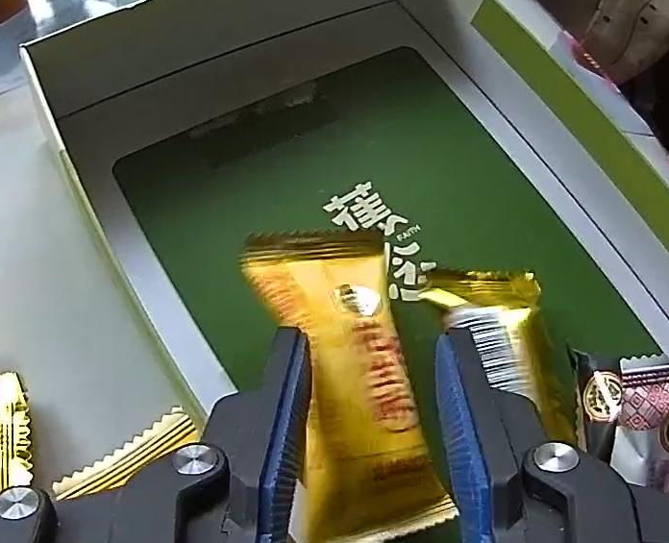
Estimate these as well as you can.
(1) Please report the distance between the lens and the spot at pixel (9, 197).
Solution: 155 mm
(2) quick check: the spot at pixel (448, 529) or the spot at pixel (315, 192) closer to cam?
Solution: the spot at pixel (448, 529)
(3) Distance of the spot at pixel (112, 59) relative to the spot at pixel (71, 66)?
Solution: 13 mm
(4) Give me the range from the camera to the spot at pixel (45, 231).
Solution: 154 mm
(5) Find the distance between the spot at pixel (112, 59) and the camera.
Solution: 156 mm
(6) Give me the depth of the spot at pixel (71, 66).
Solution: 148 mm
(7) If I drew a straight line from the spot at pixel (315, 192) to the spot at pixel (148, 532), how long would it be?
Solution: 122 mm
(8) Say the depth of the spot at pixel (148, 532).
Solution: 69 mm
